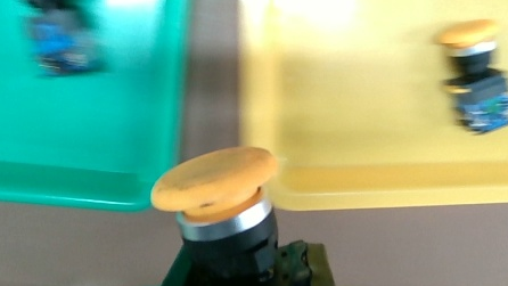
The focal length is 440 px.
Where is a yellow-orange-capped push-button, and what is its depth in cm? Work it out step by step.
Location: (212, 187)
Endpoints: (154, 205), (276, 168)
Size in the image = √((276 - 154)² + (205 - 168)²) = 127 px
Real size ≈ 4.1 cm
Depth = focal length · real size / size in the image = 440 · 4.1 / 127 = 14.2 cm
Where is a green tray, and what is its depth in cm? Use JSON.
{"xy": [13, 133], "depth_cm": 31.2}
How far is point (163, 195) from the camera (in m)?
0.135
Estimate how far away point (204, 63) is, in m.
0.319
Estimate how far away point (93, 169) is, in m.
0.322
